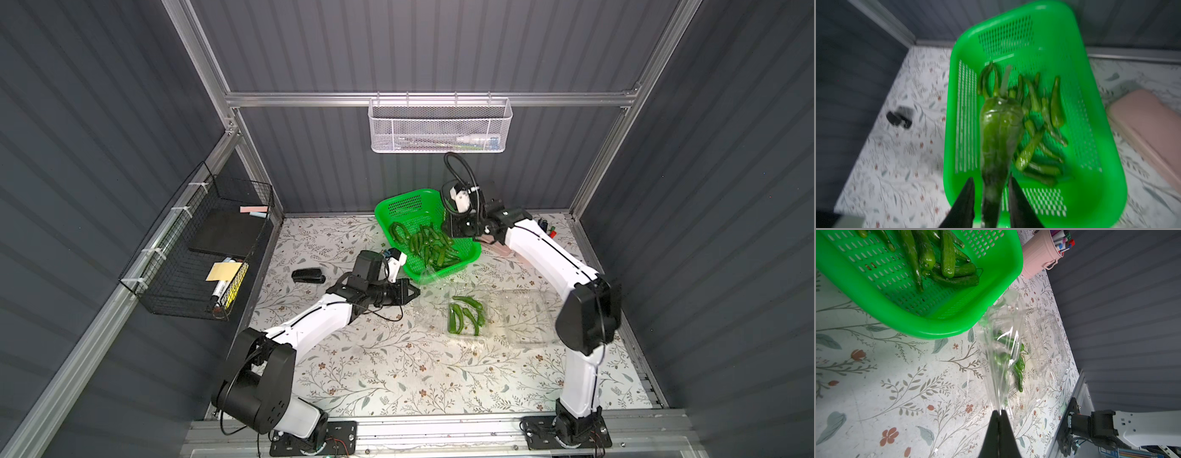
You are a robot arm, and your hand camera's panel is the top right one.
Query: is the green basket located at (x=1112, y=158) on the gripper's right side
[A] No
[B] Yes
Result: [B] Yes
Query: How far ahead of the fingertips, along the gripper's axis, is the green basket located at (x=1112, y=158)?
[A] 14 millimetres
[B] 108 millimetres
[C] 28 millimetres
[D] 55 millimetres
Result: [D] 55 millimetres
